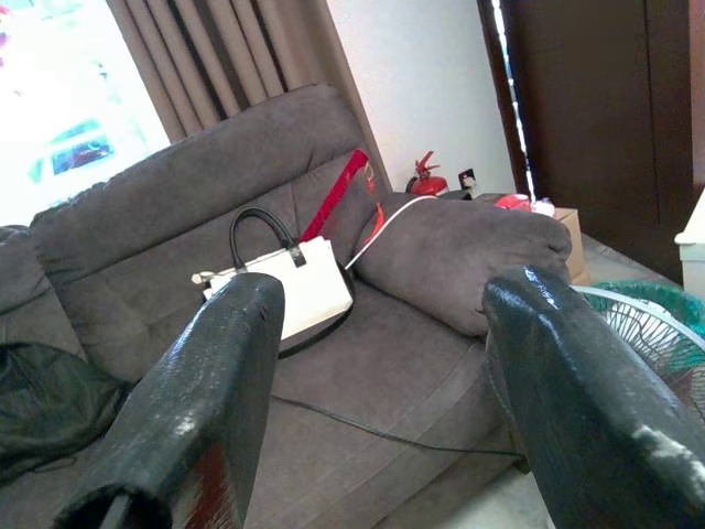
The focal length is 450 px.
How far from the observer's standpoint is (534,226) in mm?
824

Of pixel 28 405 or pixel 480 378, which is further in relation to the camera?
pixel 28 405

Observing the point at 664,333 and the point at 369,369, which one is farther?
the point at 369,369

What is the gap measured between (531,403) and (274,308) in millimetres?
54

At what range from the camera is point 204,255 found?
1086 millimetres

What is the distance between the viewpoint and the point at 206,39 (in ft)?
4.344

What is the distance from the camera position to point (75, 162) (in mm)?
1466

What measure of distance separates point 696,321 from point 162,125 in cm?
142.8

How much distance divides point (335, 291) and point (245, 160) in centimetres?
42.6

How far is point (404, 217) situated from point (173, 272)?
0.575 m

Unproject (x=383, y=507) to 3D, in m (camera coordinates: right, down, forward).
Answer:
(0.053, 0.430, 0.769)

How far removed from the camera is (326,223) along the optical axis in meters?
1.119

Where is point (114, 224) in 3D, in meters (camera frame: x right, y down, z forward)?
(-0.579, -0.090, 1.071)

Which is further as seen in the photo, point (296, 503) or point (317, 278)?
point (317, 278)

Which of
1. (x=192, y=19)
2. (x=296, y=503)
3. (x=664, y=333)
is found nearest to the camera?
(x=664, y=333)

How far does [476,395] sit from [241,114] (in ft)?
2.977

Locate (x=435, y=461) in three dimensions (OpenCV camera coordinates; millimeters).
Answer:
(146, 356, 786)

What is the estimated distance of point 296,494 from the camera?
2.330 ft

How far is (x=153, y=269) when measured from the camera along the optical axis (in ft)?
3.506

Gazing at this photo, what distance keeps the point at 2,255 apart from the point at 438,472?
3.554 feet

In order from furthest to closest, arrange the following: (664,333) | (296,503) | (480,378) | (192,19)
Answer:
(192,19), (480,378), (296,503), (664,333)

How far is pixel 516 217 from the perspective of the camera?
0.860 m

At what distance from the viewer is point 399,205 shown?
3.843 feet
